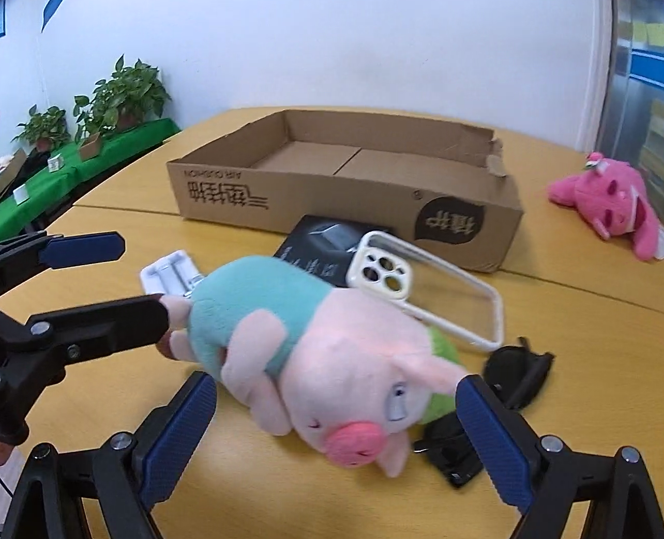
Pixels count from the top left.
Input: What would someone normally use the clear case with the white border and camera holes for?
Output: It is normally used to protect a phone from scratches and knocks.
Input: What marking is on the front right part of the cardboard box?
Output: There is a dark rounded patch with light characters that appear upside down.
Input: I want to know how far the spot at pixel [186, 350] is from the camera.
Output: Approx. 7.1 in.
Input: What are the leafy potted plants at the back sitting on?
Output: A green-covered table
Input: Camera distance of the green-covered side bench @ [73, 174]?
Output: Approx. 32.8 in.
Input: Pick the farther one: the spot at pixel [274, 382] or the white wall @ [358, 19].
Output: The white wall @ [358, 19].
